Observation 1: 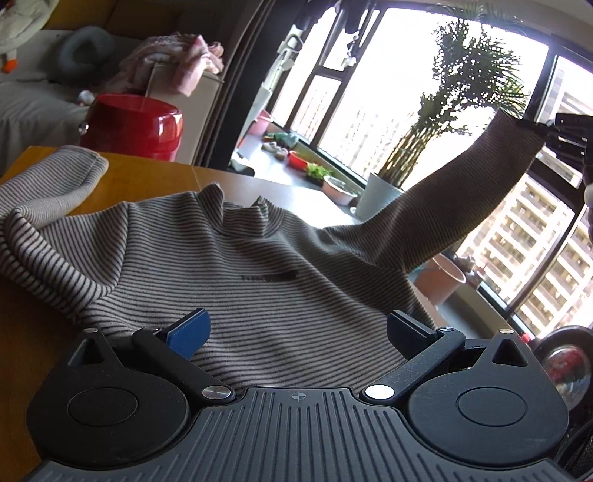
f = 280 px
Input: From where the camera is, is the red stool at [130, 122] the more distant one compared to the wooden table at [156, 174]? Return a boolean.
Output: True
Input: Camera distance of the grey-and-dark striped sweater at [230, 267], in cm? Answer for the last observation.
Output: About 22.6 centimetres
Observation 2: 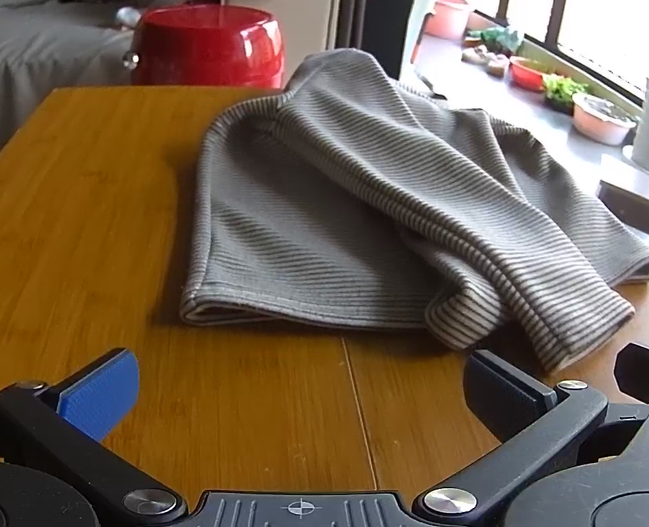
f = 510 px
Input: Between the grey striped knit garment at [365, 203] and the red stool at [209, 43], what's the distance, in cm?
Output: About 48.6 centimetres
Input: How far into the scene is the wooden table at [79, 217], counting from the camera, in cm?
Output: About 32.1 centimetres
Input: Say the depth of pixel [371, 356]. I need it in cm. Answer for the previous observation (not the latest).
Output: About 20.5 centimetres
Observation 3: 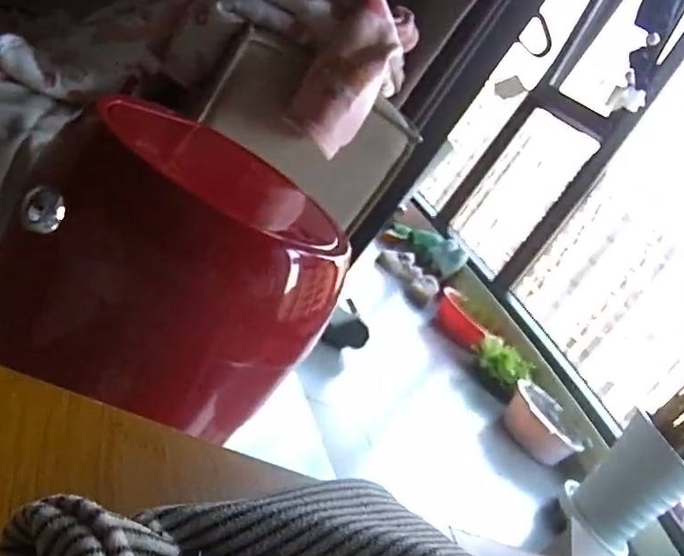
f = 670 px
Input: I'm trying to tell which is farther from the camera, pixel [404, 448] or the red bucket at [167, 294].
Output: Pixel [404, 448]
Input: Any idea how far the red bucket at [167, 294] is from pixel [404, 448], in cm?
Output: About 135.2 centimetres
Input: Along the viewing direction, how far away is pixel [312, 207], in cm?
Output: About 58.0 centimetres
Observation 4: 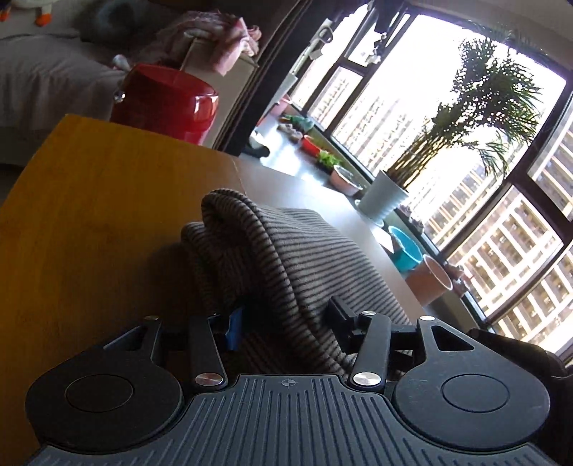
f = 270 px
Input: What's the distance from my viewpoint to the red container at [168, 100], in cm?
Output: About 46.4 centimetres
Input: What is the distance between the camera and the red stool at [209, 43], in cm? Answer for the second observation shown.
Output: About 69.1 centimetres
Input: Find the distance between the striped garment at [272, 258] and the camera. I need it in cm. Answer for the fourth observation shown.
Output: About 13.2 centimetres
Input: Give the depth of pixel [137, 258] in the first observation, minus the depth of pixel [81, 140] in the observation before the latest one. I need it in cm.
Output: -24.3 centimetres
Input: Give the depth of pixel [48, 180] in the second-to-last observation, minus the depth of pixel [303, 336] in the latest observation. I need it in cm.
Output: 30.0 centimetres
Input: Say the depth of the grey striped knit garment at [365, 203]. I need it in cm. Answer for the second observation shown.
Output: About 34.9 centimetres
